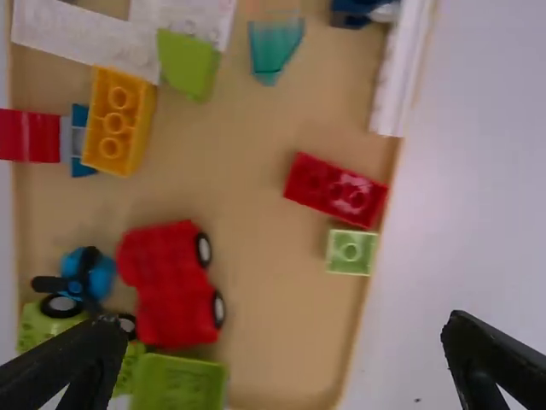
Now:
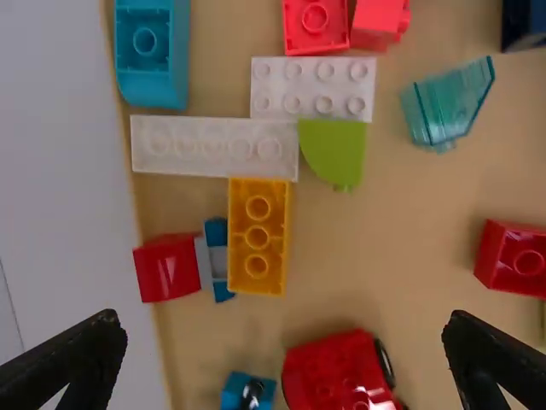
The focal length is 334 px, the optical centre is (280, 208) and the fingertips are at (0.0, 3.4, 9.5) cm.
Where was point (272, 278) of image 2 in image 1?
[122, 161]
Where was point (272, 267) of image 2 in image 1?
[123, 152]
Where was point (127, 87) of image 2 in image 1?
out of view
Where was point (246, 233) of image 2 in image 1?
[106, 118]
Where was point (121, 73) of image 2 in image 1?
out of view
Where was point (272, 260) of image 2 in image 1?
[124, 146]
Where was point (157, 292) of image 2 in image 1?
[16, 152]
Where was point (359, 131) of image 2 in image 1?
[206, 52]
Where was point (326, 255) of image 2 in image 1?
[175, 157]
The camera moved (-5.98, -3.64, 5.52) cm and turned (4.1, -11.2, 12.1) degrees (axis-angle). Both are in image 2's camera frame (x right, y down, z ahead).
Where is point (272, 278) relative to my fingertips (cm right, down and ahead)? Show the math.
In image 1: (122, 161)
Lens distortion: small
Corrected for the turn = (122, 161) rotated by (-4.1, 11.2, -12.1) degrees = (193, 212)
Disparity in x = 193 - 272 = -79 px
Pixels from centre = 193 - 280 = -87 px
Depth = (focal length * move right - pixels from centre * move ahead) / disparity = (334 * (-5.98) - (-87) * 5.52) / (-79) = (-1997.32 - (-480.24)) / (-79) = -1517.08 / (-79) = 19.2 cm
Right of the camera = (x - centre x) * depth / focal length = (272 - 280) * 19.2 / 334 = -0.5 cm
Down from the camera = (y - centre y) * depth / focal length = (278 - 208) * 19.2 / 334 = 4.0 cm
From the fingertips = (right, down, depth) - fingertips = (-0.5, 4.0, 19.2) - (0.0, 3.4, 9.5) = (-0.5, 0.6, 9.7) cm
Would closing now pinch that exact spot? no
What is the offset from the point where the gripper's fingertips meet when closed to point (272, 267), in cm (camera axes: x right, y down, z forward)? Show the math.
In image 1: (123, 152)
Lens distortion: small
Corrected for the turn = (123, 152) rotated by (-4.1, 11.2, -12.1) degrees = (192, 204)
Disparity in x = 192 - 272 = -80 px
Pixels from centre = 192 - 280 = -88 px
Depth = (focal length * move right - pixels from centre * move ahead) / disparity = (334 * (-5.98) - (-88) * 5.52) / (-80) = (-1997.32 - (-485.76)) / (-80) = -1511.56 / (-80) = 18.9 cm
Right of the camera = (x - centre x) * depth / focal length = (272 - 280) * 18.9 / 334 = -0.5 cm
Down from the camera = (y - centre y) * depth / focal length = (267 - 208) * 18.9 / 334 = 3.3 cm
From the fingertips = (right, down, depth) - fingertips = (-0.5, 3.3, 18.9) - (0.0, 3.4, 9.5) = (-0.5, -0.1, 9.4) cm
Would closing now pinch that exact spot? no
